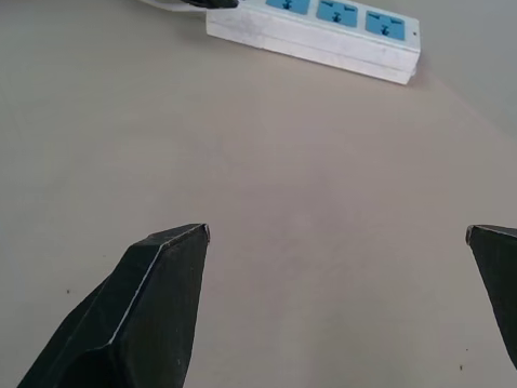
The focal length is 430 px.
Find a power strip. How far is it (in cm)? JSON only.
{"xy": [280, 17], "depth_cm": 33.8}
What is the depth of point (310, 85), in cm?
35.6
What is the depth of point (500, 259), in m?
0.088
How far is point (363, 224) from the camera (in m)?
0.283
